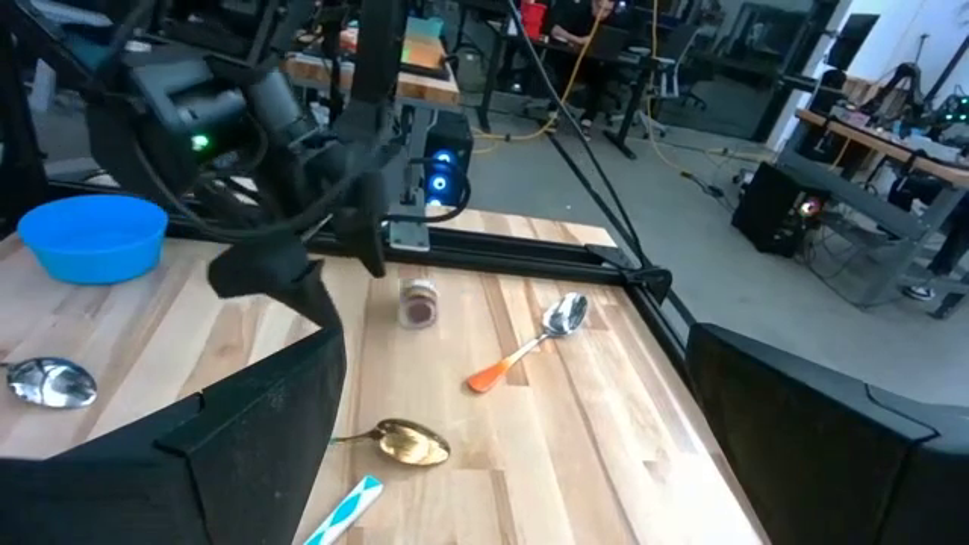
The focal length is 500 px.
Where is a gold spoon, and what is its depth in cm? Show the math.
Location: (409, 441)
Edge pixels: (388, 456), (397, 419)
Apparent span = sqrt((397 - 388)^2 + (456 - 419)^2) = 38 px
Real span ≈ 3.1 cm
Depth = focal length * real span / apparent span = 500 * 3.1 / 38 = 40.8 cm
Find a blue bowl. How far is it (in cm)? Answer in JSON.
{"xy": [93, 235], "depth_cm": 51.2}
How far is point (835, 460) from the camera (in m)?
0.069
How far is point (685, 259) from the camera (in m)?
2.975
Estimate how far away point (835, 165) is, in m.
3.457
